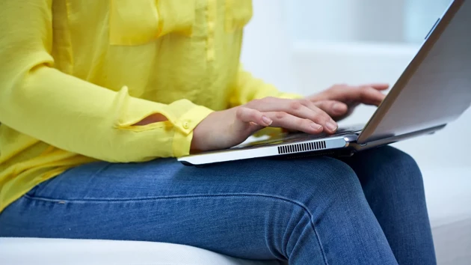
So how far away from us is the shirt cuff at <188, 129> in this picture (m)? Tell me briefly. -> Roughly 1.21 m.
